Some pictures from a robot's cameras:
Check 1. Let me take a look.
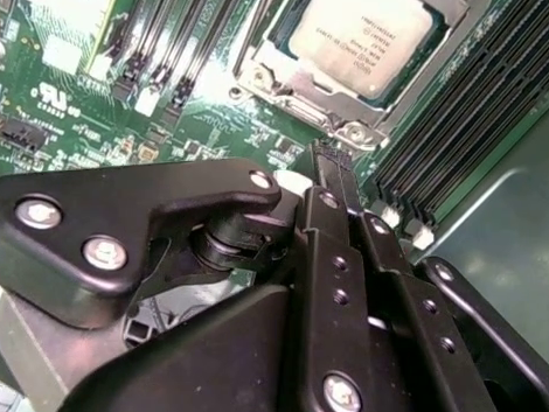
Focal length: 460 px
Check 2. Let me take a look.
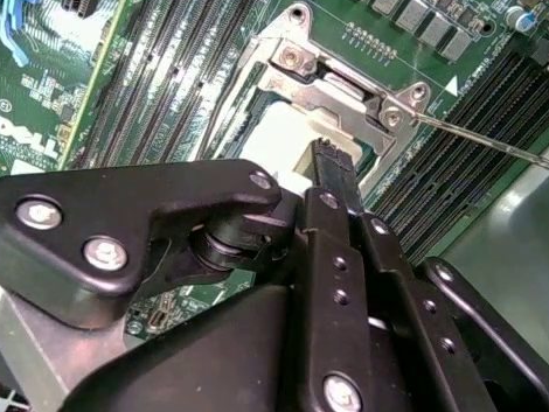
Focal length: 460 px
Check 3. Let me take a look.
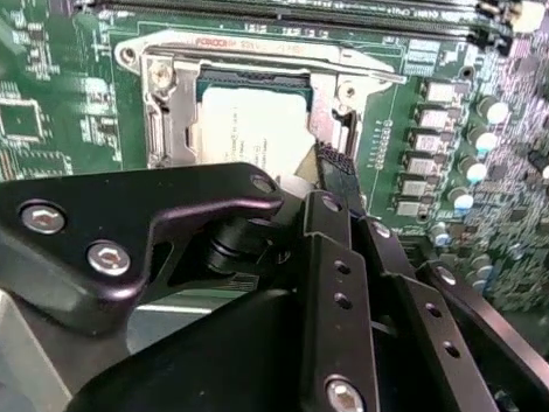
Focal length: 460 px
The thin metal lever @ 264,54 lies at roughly 167 mm from the camera.
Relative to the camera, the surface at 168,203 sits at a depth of 93 mm.
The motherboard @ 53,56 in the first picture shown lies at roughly 184 mm from the camera.
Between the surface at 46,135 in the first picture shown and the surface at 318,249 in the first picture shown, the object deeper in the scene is the surface at 46,135 in the first picture shown.
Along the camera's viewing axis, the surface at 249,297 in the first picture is 85 mm out.
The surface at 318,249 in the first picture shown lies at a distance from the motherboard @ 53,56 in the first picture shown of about 148 mm.
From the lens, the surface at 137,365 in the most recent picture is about 63 mm away.
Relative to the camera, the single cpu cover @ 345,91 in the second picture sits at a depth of 173 mm.
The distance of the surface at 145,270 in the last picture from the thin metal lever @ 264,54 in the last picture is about 114 mm.
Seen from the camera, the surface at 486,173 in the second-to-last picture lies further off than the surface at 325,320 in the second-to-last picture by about 120 mm.
